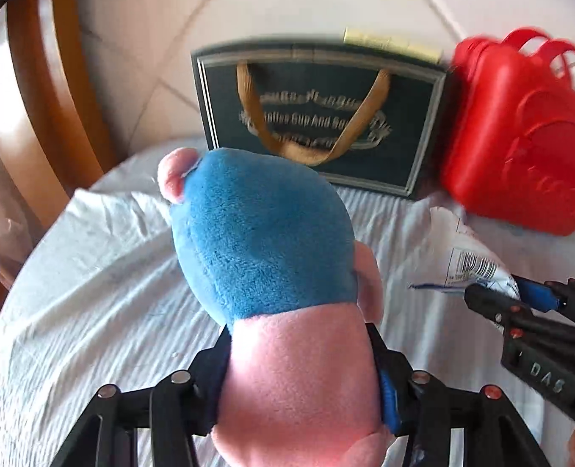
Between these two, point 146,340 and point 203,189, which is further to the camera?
point 146,340

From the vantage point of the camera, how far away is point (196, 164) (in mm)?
115

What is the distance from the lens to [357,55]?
196 mm

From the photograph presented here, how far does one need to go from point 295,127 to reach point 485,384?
0.31 metres

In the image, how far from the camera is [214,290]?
3.94 inches

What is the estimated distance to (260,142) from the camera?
293 mm

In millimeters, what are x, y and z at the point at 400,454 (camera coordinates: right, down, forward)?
(80, 155, 121)

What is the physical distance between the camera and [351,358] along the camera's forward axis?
81 millimetres

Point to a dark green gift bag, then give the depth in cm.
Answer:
(319, 113), 25.0 cm

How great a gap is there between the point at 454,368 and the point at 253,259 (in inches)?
7.54

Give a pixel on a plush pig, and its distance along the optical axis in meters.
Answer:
(264, 245), 0.095 meters

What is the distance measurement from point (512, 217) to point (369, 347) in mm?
312

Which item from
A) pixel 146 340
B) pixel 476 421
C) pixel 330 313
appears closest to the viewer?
pixel 476 421

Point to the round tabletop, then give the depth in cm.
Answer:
(87, 295), 21.7 cm

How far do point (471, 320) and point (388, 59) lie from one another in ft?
0.84

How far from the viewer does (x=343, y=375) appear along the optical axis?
0.247 feet

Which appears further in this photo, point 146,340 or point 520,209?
point 520,209

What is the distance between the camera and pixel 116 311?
20.7 cm

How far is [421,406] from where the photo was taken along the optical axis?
5.6 centimetres

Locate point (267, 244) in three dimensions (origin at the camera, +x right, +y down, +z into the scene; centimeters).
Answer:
(-0.7, 0.4, 9.5)
